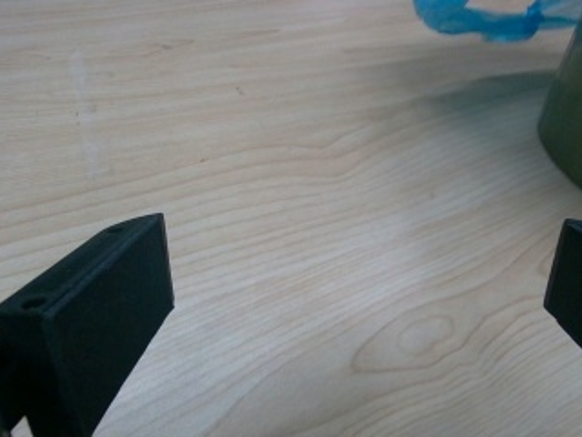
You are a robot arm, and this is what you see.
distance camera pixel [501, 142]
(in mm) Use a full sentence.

From the look of it, pixel [501, 142] is 231 millimeters from the camera.

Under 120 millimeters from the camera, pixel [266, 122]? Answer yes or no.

No.

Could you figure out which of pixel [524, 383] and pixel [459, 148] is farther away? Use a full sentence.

Of pixel [524, 383] and pixel [459, 148], the camera is farther from pixel [459, 148].

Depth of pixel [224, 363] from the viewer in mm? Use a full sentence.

From the viewpoint of this photo, pixel [224, 363] is 140 millimeters away.

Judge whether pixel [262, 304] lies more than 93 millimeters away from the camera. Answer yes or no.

Yes.

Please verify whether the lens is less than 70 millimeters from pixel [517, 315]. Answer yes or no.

No.

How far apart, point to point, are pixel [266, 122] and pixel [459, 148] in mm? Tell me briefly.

Pixel [266, 122] and pixel [459, 148] are 116 millimeters apart.

